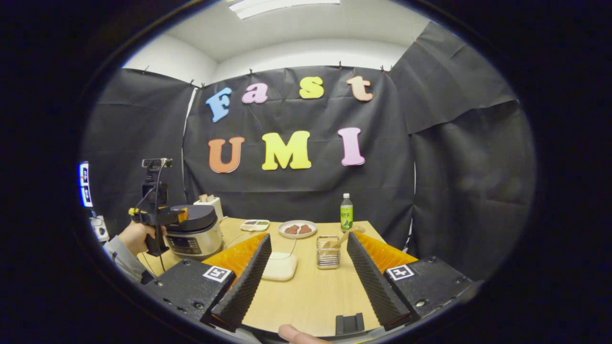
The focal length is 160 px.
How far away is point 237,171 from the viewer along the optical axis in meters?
1.048

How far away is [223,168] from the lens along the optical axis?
1.037 metres

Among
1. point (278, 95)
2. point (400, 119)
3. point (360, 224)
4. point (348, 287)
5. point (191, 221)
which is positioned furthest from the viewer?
point (278, 95)

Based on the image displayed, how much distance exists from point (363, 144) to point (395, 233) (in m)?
0.823

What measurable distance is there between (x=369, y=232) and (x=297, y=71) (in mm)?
1459

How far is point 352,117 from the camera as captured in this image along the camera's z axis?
1039 mm

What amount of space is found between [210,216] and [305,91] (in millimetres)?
1159

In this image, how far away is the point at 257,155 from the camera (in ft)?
3.498

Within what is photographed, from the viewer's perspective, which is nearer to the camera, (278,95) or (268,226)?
(268,226)

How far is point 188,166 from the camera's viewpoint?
978 millimetres

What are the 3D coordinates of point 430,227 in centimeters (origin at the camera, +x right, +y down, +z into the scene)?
(83.7, 40.0, 72.4)

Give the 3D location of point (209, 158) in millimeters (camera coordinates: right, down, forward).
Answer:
(-764, -151, 1025)

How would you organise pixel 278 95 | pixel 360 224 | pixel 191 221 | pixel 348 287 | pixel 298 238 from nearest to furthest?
pixel 348 287
pixel 191 221
pixel 298 238
pixel 360 224
pixel 278 95

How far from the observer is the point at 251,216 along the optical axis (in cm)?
104.2

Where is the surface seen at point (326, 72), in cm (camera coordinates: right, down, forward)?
(17.0, -100.8, 103.6)

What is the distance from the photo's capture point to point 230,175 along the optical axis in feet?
3.414

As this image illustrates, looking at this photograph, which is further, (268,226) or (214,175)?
(214,175)

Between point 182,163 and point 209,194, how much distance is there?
1.317 feet

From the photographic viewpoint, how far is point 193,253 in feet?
1.095

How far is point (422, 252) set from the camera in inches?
28.72

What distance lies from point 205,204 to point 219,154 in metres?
0.519

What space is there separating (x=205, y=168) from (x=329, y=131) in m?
1.005

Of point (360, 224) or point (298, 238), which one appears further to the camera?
point (360, 224)
